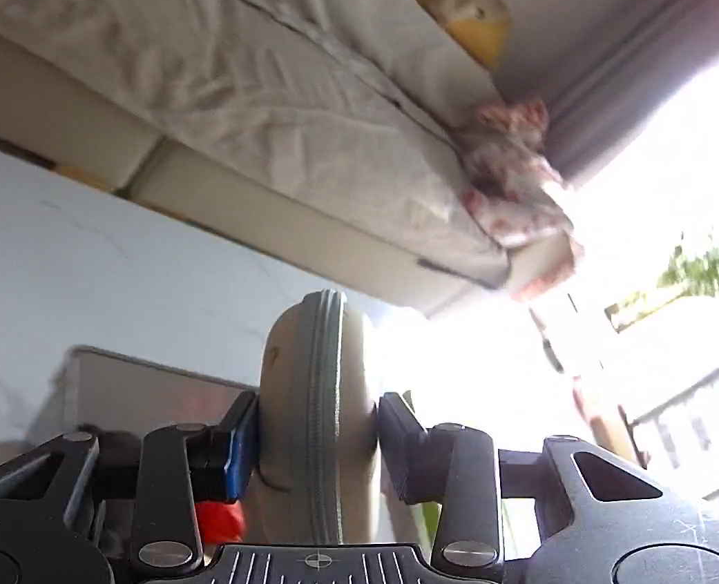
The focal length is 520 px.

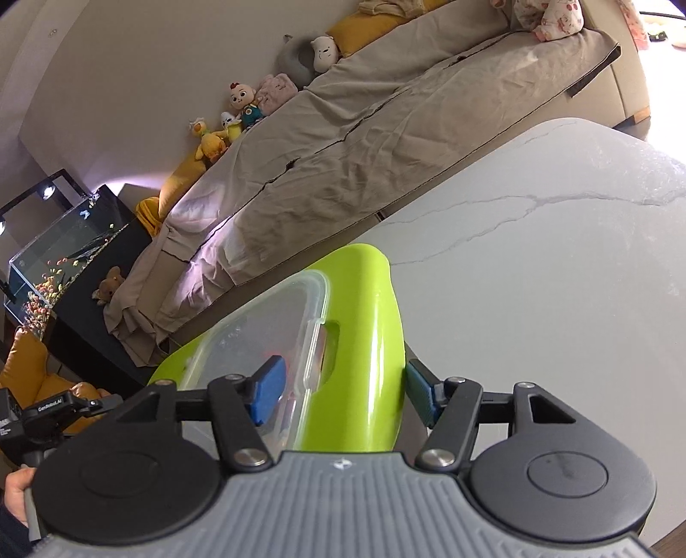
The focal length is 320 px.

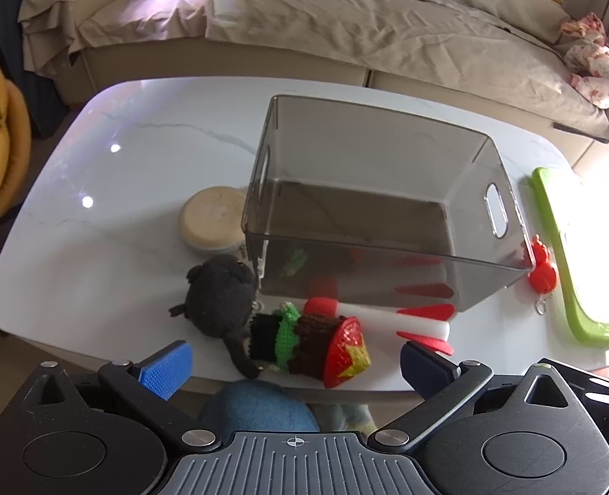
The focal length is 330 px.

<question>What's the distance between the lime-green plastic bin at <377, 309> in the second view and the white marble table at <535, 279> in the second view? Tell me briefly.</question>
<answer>They're about 0.22 m apart.</answer>
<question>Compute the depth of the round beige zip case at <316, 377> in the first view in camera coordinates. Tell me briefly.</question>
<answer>About 0.12 m.</answer>
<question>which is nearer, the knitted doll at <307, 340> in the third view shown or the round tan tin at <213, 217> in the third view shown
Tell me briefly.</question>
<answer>The knitted doll, it seems.</answer>
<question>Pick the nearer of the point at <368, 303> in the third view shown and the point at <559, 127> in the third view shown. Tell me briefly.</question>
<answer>The point at <368, 303> in the third view shown is closest.</answer>
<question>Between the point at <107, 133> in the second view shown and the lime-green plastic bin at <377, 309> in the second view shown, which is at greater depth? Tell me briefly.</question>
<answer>The farther one is the point at <107, 133> in the second view shown.</answer>
